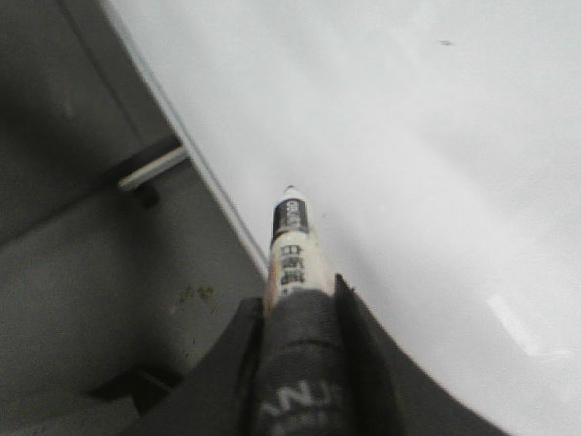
Need the camera-distance difference: point (168,267) minus point (569,258). In metres, please.
Measured from the camera, point (168,267) sits behind point (569,258) by 0.966 meters.
what is distance of the marker at (292,242) to the camera
In metres, please.
The marker at (292,242) sits 0.147 meters from the camera.
Depth of point (58,260) from the viewer? In metres, please.
The camera is separated from point (58,260) by 1.240 meters.
What's the distance from my viewpoint to point (275,323)? In metres, please.
The camera's distance to point (275,323) comes out to 0.097 meters.
Looking at this photo, would you say point (512,253) is nearer to the camera than point (391,366)? Reply YES or NO.
NO
From this vantage point, how far off is point (352,363)? In metres, please.
Looking through the camera, point (352,363) is about 0.084 meters away.
